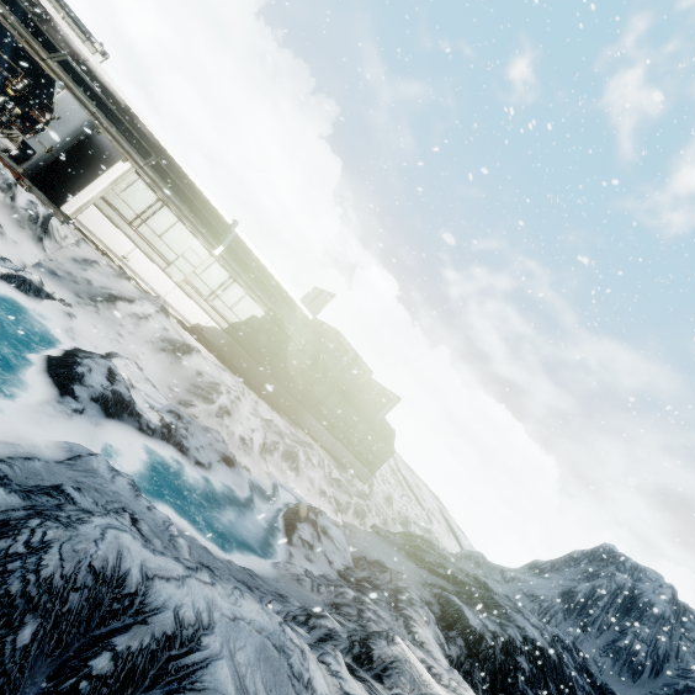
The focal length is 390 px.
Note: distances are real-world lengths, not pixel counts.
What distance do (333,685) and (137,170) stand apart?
50.5ft

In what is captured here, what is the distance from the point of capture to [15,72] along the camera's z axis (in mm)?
17748

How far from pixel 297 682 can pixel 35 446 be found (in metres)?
4.26

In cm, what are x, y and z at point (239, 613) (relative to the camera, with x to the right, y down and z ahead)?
(-72, 177, 262)

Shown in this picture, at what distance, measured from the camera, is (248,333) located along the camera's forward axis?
1688 centimetres

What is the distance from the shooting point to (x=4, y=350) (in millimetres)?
6552

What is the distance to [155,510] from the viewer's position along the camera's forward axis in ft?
16.2

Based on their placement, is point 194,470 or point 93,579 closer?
point 93,579

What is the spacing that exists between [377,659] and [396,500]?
25.6 meters

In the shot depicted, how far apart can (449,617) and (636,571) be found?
2775 cm

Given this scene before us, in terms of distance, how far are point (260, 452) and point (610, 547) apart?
33321 millimetres

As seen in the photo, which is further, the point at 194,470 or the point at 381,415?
the point at 381,415

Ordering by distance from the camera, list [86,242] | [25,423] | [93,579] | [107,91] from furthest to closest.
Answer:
[107,91] > [86,242] > [25,423] > [93,579]

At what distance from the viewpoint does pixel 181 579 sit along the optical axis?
2425 mm

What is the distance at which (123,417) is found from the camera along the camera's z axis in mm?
7197

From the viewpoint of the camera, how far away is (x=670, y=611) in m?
25.3

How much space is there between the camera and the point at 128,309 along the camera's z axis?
11223 mm

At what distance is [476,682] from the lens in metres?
8.77

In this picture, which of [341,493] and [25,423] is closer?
[25,423]

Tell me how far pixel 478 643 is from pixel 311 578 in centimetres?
516

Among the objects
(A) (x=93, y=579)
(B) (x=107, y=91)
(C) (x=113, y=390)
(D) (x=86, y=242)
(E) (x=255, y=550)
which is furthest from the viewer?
(B) (x=107, y=91)

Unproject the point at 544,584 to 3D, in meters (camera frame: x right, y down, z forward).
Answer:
(14.54, 17.56, 28.63)

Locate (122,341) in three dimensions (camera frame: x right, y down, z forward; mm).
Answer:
(-5743, -131, 10203)
